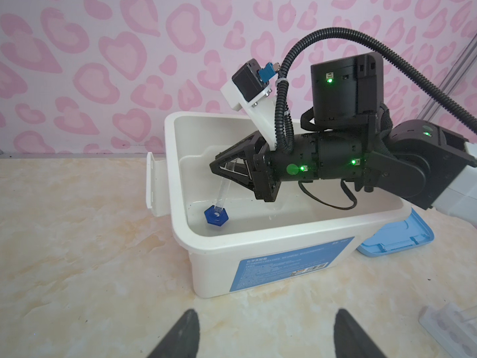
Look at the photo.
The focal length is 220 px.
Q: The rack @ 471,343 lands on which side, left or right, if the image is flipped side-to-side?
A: left
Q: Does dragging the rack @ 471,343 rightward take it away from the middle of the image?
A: yes
